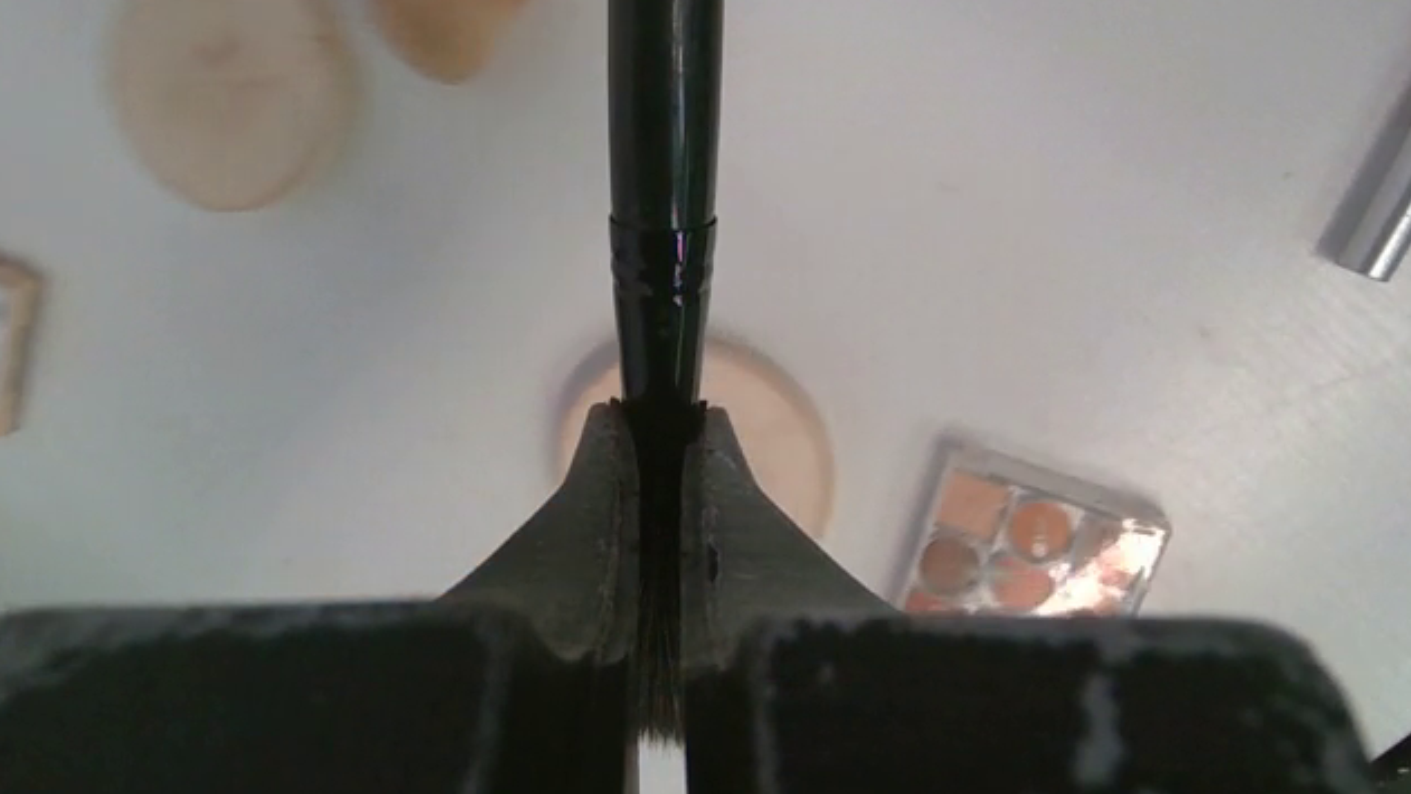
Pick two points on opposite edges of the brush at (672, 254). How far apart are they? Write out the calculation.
Actual size ≈ 1.1 cm
Edge pixels: (613, 253), (709, 255)
Size in the image = √((709 − 613)² + (255 − 253)²) = 96 px
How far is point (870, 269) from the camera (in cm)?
29.0
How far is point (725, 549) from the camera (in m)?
0.09
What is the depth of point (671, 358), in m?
0.12
